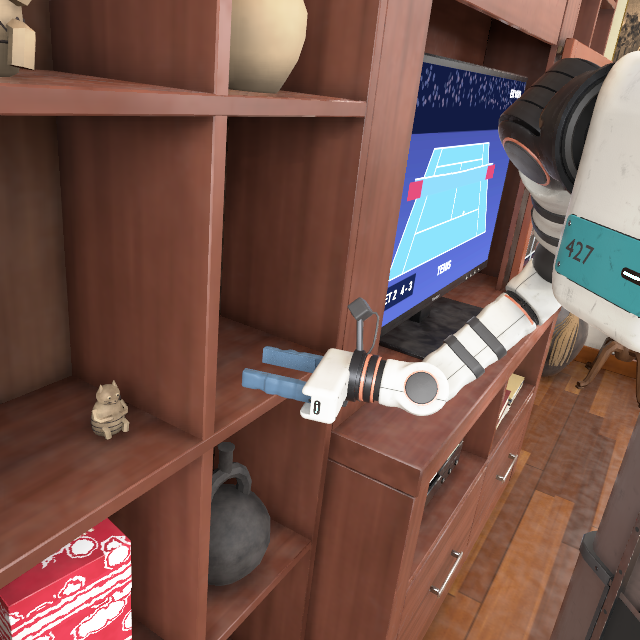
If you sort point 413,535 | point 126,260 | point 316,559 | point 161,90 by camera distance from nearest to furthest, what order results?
point 161,90 < point 126,260 < point 413,535 < point 316,559

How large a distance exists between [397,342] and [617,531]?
2.797 feet

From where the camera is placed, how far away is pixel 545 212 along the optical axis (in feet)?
2.149

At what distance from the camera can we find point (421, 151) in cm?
125.2

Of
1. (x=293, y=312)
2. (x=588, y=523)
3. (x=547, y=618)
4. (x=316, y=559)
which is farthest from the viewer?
(x=588, y=523)

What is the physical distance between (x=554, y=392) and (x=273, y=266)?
240.7 cm

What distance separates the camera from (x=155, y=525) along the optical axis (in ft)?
2.872

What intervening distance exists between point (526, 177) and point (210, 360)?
418mm

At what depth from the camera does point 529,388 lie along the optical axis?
6.925 feet

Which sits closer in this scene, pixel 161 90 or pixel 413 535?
pixel 161 90

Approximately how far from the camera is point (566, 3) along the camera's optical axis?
5.552 ft

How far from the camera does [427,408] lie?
0.736 meters

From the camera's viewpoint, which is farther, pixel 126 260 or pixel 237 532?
pixel 237 532

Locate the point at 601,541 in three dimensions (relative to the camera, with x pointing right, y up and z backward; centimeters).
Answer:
(33.3, -26.2, -70.0)

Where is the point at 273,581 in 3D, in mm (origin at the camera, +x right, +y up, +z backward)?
(-85, -478, -1084)

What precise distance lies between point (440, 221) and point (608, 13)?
5.092 feet

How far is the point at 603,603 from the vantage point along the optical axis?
2.260ft

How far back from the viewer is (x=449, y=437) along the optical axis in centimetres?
114.3

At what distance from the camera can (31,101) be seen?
44.3 cm

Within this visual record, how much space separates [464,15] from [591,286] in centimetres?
158.3

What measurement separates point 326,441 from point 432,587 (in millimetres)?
611

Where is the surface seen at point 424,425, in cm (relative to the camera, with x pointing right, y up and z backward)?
(20.6, -20.8, -116.9)

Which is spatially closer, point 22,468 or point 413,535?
point 22,468
